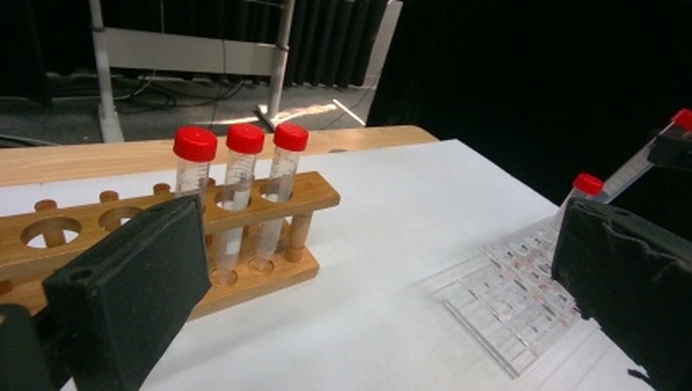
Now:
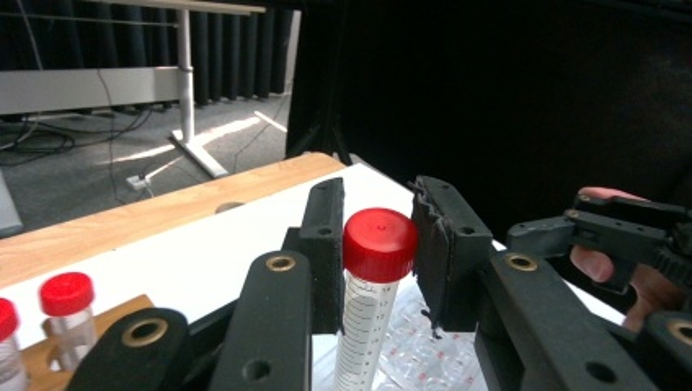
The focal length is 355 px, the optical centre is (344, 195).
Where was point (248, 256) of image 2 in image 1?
[362, 189]
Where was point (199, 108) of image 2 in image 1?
[284, 88]
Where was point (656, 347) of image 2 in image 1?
on the gripper
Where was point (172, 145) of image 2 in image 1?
[256, 118]
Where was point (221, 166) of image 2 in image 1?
hidden
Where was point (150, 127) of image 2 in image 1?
[239, 99]
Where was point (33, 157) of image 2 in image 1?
[143, 109]
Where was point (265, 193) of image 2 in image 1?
[369, 148]
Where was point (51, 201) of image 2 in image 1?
hidden
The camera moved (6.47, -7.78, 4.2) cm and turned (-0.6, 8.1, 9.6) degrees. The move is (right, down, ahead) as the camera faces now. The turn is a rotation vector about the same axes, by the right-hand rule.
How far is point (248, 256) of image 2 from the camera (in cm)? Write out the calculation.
Same point in image 1: (362, 189)
Lens distortion: small
Without the rotation = (362, 189) rotated by (0.6, -8.1, -9.6) degrees = (310, 187)
Shift in y = 187 - 256 = -69 px
Pixels from centre = 187 - 195 = -8 px
Depth = (focal length * move down - pixels from centre * move ahead) / shift = (355 * (-7.78) - (-8) * 4.2) / (-69) = (-2761.9 - (-33.6)) / (-69) = -2728.3 / (-69) = 39.5 cm
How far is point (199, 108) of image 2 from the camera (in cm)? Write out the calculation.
Same point in image 1: (284, 88)
Lens distortion: small
Without the rotation = (284, 88) rotated by (0.6, -8.1, -9.6) degrees = (212, 96)
Shift in x = 212 - 199 = 13 px
Pixels from centre = 212 - 344 = -132 px
Depth = (focal length * move right - pixels from centre * move ahead) / shift = (355 * 6.47 - (-132) * 4.2) / 13 = (2296.85 - (-554.4)) / 13 = 2851.25 / 13 = 219.3 cm
